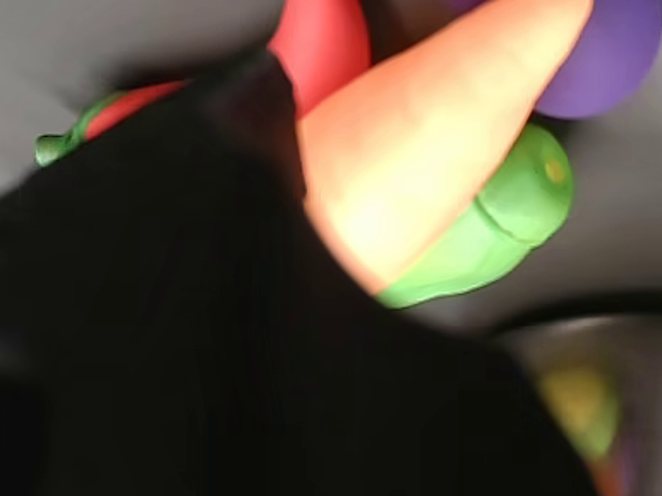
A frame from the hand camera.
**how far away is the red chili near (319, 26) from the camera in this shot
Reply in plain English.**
The camera is 17.5 cm from the red chili near (319, 26).

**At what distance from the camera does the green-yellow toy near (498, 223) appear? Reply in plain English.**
Around 18.6 cm.

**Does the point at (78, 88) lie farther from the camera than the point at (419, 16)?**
yes

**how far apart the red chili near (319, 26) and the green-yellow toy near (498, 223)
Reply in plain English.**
Estimated: 6.7 cm.

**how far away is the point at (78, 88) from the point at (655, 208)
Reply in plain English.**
I'd say 20.6 cm.

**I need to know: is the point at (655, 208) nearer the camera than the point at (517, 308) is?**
yes

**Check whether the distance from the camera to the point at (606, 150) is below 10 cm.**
no

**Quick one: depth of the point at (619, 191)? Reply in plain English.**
Its depth is about 21.7 cm.

